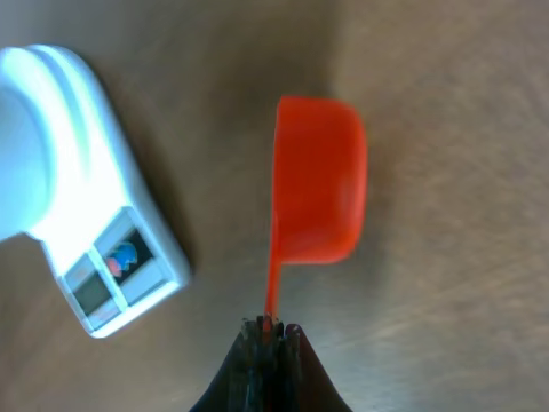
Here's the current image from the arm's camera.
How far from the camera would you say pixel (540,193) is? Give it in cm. ~12.1 cm
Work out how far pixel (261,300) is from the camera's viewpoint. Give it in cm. ~20.9 cm
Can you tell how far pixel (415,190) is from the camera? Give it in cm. ~14.6 cm
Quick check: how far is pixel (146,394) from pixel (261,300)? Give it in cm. ~17.9 cm
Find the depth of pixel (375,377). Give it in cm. ~17.2 cm
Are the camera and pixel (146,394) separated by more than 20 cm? Yes
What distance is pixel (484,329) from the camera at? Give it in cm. ~13.9 cm
